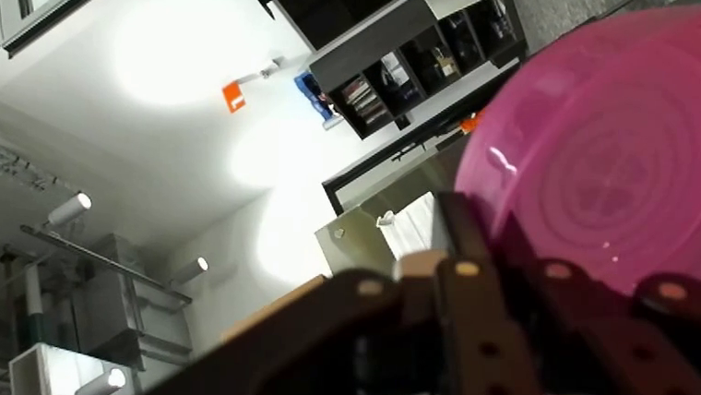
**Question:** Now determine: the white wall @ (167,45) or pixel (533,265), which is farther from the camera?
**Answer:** white wall @ (167,45)

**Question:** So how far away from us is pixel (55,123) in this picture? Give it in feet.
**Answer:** 17.0

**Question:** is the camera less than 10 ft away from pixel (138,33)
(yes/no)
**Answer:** No.

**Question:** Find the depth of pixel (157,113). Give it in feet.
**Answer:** 17.8

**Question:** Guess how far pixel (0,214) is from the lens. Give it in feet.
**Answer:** 18.1

